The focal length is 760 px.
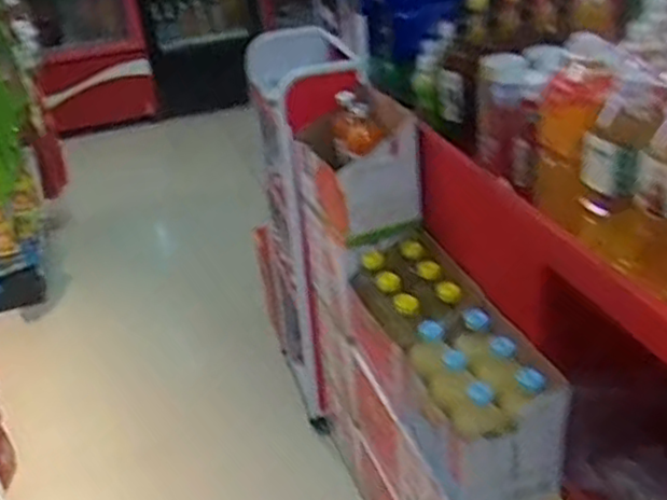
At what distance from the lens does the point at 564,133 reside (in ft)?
3.664

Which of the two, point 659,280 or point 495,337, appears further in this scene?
point 495,337

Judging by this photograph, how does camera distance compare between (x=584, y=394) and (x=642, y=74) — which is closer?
(x=642, y=74)

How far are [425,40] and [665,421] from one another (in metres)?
0.917

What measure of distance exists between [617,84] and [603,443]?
0.569 meters

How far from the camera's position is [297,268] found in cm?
209.0

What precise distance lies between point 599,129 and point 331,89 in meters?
0.729

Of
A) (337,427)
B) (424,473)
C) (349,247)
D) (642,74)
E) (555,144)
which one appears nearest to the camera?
(642,74)

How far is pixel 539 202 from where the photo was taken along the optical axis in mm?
1254

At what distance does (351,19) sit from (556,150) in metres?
0.862

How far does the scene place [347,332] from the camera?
1.792 metres

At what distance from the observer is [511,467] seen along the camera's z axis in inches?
49.74

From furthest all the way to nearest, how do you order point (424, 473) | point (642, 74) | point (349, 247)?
point (349, 247), point (424, 473), point (642, 74)

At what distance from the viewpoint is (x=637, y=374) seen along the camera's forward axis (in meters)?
1.236

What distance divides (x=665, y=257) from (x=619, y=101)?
217 millimetres

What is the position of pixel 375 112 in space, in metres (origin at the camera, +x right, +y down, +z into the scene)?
(0.094, -0.307, 1.702)

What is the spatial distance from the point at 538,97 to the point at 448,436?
0.573m

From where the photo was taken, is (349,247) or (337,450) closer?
(349,247)

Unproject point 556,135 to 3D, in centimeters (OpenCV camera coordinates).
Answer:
(33.4, -17.2, 114.4)

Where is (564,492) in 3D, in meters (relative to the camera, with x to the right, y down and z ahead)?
(0.393, 0.415, 1.305)

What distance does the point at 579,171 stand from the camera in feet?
3.628

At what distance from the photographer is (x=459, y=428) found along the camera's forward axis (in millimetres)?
1255

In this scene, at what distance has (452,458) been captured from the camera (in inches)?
51.17
